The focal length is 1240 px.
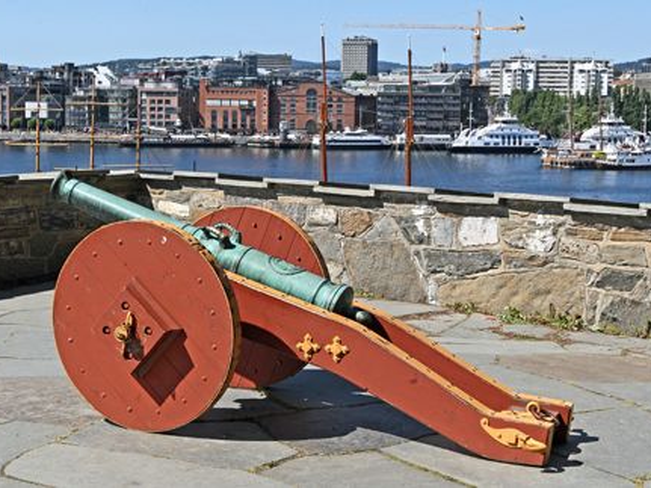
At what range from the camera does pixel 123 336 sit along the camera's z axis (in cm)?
434

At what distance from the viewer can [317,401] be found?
501 cm

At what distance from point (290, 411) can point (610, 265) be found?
2636mm

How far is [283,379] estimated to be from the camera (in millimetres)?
5099

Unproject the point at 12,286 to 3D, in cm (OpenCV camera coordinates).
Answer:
(-204, 28, 804)

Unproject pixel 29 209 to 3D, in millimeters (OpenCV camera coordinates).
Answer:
(-1969, -231, 8214)

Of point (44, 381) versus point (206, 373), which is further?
point (44, 381)

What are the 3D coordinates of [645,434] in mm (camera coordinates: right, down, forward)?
(1165, 692, 4535)

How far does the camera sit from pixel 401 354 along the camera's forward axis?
4162mm

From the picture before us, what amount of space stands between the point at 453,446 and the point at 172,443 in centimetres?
98

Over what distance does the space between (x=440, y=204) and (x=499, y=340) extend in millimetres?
1294

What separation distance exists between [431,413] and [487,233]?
326 centimetres

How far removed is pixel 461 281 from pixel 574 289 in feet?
2.47

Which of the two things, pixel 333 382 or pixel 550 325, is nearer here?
pixel 333 382

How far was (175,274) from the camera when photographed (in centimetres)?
425

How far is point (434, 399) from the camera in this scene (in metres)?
4.15

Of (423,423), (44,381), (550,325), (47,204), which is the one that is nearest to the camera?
(423,423)

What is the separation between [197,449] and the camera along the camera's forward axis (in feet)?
14.0

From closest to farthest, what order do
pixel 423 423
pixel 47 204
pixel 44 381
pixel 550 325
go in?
pixel 423 423 < pixel 44 381 < pixel 550 325 < pixel 47 204

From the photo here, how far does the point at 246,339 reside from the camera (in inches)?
181

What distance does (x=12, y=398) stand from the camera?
4.89 metres

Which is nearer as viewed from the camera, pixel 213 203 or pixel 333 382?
pixel 333 382

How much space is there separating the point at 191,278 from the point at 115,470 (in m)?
0.69
